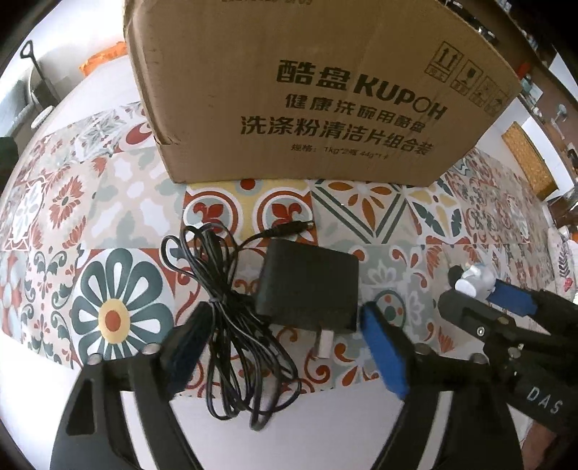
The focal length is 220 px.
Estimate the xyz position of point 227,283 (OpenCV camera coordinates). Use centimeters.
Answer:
(-3.2, 2.0, 11.5)

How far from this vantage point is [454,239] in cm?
17.2

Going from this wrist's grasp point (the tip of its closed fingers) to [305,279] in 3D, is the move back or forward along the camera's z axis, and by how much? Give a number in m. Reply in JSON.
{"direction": "back", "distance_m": 0.023}

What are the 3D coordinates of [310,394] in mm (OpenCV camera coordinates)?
(14, 88, 110)

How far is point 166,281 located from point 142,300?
0.069ft

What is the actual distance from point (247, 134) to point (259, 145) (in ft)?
0.037

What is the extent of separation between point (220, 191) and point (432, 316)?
7.33 inches

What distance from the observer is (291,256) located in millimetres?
111

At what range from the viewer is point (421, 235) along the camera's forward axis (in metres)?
0.165

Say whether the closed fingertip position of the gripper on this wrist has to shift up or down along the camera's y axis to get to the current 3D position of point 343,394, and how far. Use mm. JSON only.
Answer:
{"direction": "down", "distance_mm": 57}

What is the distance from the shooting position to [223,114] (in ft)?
0.314

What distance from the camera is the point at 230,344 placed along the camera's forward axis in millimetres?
104

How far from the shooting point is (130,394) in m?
0.089

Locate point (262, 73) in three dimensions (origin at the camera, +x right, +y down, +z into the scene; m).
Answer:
(-0.011, -0.076, 0.077)

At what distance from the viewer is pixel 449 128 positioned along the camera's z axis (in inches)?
4.19

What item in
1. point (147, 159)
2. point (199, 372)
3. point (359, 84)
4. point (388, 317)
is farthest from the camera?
point (147, 159)

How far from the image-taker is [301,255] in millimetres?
112

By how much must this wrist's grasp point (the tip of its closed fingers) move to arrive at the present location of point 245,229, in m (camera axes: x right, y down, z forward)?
(-0.026, -0.045, 0.012)

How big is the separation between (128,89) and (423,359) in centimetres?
41.4

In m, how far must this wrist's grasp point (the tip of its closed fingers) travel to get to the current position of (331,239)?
0.054

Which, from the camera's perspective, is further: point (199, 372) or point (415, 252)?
point (415, 252)

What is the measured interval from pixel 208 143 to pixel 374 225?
5.10 inches

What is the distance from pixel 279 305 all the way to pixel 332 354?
54 mm

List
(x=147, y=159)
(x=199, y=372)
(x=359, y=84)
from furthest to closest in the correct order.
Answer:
(x=147, y=159) > (x=199, y=372) > (x=359, y=84)

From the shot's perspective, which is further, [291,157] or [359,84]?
[291,157]

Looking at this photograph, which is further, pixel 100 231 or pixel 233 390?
pixel 100 231

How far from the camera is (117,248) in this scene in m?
0.123
